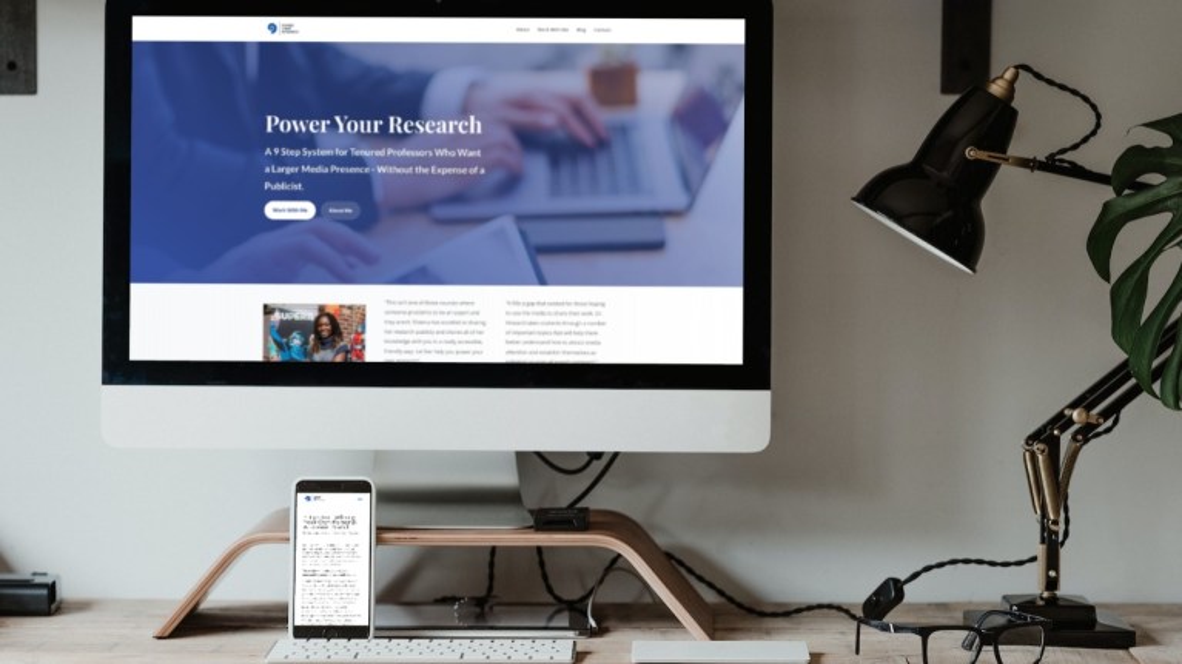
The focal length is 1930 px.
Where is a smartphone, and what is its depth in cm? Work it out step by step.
Position in the image: (332, 560)
Edges: (330, 638), (333, 479)
Apparent size = √((333 - 330)² + (638 - 479)²) = 159 px
True size ≈ 14.4 cm
Depth = focal length × true size / apparent size = 1930 × 14.4 / 159 = 174.8 cm
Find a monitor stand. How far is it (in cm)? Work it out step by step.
Position in the image: (495, 530)
Edges: (236, 539), (661, 549)
Apparent size = √((661 - 236)² + (549 - 539)²) = 425 px
True size ≈ 39.5 cm
Depth = focal length × true size / apparent size = 1930 × 39.5 / 425 = 179.4 cm
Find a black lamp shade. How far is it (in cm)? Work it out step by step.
Position in the image: (945, 181)
Edges: (911, 239), (994, 94)
Apparent size = √((994 - 911)² + (239 - 94)²) = 167 px
True size ≈ 15.2 cm
Depth = focal length × true size / apparent size = 1930 × 15.2 / 167 = 175.7 cm
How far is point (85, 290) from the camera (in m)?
1.954
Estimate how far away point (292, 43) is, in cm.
178.3
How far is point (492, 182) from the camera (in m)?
1.786
